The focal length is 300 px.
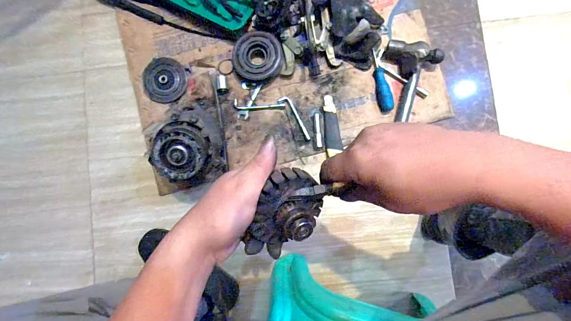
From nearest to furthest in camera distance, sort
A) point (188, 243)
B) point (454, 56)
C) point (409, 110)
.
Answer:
point (188, 243) → point (409, 110) → point (454, 56)

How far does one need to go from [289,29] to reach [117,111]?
0.457 metres

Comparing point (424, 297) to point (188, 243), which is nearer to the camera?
point (188, 243)

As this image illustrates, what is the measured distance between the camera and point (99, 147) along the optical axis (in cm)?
73.6

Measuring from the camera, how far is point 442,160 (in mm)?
219

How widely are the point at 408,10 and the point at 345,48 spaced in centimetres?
18.3

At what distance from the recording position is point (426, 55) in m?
0.658

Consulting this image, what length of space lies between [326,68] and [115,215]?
616mm

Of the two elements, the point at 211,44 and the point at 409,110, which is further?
the point at 211,44

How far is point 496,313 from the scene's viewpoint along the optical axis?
289mm

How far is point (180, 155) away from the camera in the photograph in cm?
52.3

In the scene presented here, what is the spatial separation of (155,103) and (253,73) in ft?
0.811

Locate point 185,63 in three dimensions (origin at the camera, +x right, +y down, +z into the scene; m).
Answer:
(-0.244, -0.236, 0.738)

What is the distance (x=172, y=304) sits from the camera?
24.4 cm

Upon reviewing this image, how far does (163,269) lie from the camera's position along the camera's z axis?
24.5 cm

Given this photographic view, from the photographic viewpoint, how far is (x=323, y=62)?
71.5cm

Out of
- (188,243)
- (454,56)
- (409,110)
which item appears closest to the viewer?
(188,243)

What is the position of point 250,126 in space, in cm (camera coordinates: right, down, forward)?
(-8.3, -7.9, 70.9)

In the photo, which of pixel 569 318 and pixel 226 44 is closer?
pixel 569 318

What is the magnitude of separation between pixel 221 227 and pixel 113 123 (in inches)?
24.49

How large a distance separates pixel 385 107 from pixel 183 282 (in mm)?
578

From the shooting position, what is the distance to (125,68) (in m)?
0.760

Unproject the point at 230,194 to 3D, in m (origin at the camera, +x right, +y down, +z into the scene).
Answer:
(-0.047, 0.029, 0.257)
